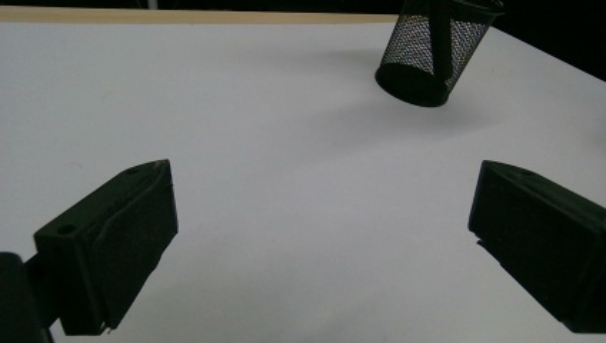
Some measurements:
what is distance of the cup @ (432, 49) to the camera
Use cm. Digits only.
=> 28.0
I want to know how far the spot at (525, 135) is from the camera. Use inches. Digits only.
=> 12.6
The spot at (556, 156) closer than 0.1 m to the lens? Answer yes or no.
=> no
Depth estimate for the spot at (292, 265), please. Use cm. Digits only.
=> 16.3
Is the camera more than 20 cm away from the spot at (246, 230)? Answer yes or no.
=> no
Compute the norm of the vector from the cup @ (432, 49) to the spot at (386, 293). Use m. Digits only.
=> 0.224
